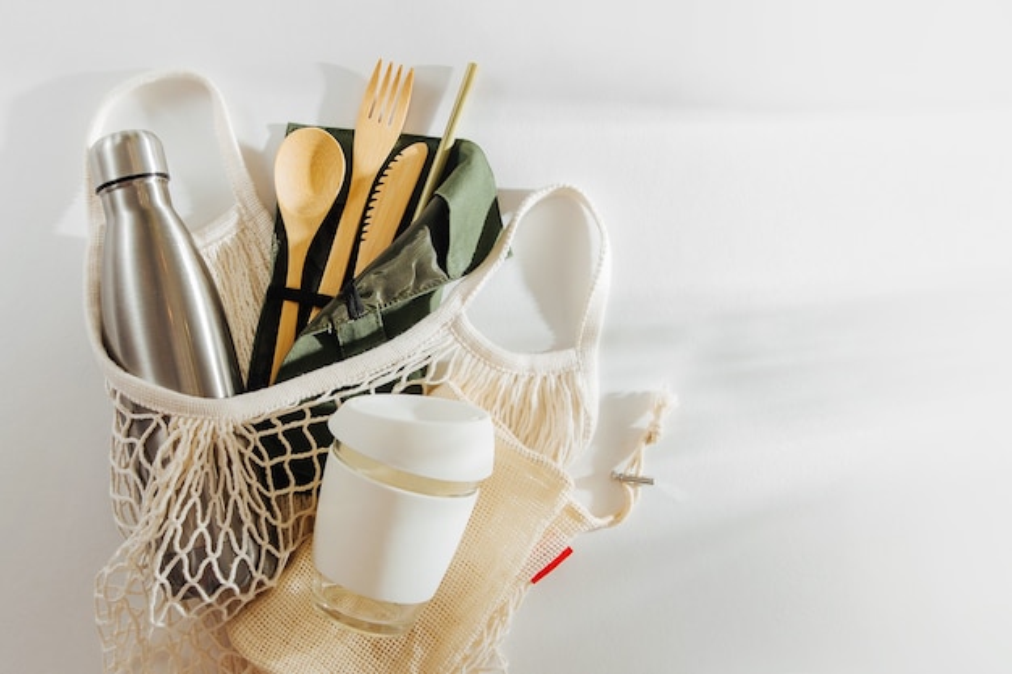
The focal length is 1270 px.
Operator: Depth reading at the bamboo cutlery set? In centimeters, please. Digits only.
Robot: 72.6
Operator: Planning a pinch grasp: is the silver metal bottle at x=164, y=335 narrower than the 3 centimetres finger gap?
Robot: Nope
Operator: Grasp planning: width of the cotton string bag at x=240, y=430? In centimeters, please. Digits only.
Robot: 33.6
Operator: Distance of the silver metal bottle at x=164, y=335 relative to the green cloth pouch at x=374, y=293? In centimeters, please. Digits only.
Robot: 11.3
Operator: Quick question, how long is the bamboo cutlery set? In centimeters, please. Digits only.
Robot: 21.5
